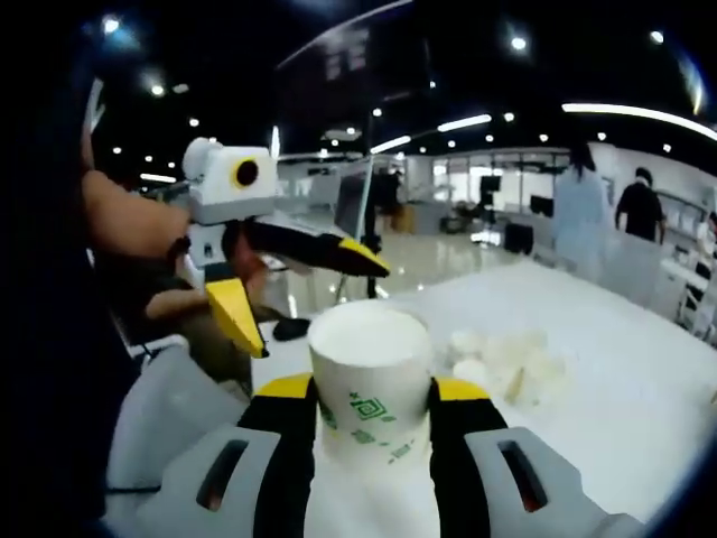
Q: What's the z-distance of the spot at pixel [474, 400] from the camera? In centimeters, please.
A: roughly 7.9 cm
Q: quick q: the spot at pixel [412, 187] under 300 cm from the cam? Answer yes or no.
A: no
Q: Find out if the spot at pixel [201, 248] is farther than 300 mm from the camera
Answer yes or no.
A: no
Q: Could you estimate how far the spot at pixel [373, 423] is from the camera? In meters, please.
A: roughly 0.084 m
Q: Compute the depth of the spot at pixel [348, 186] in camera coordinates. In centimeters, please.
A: roughly 69.0 cm
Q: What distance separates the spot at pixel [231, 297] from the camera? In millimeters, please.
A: roughly 130 mm
